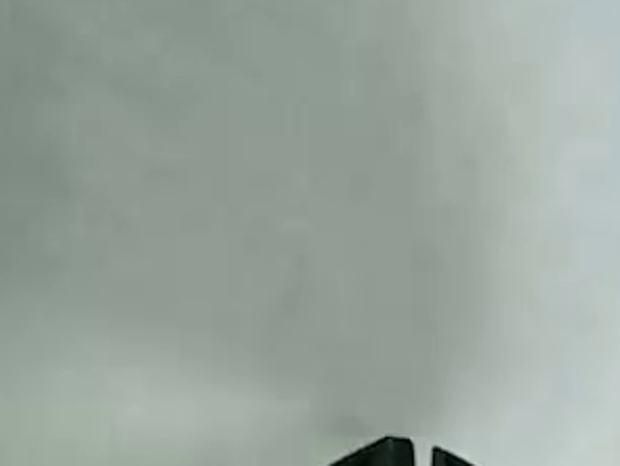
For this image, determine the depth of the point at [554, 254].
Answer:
About 4.5in.
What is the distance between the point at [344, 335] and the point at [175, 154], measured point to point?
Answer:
About 1.2in.
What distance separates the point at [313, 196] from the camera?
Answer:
About 4.7in.
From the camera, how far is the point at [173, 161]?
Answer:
About 4.8in.
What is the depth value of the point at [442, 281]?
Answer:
About 4.7in.
